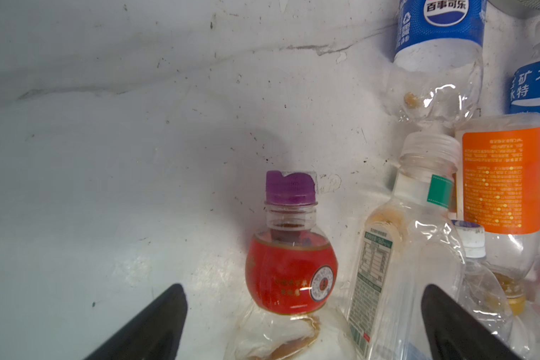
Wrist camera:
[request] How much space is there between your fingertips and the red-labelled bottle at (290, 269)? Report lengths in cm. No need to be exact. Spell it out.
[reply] three centimetres
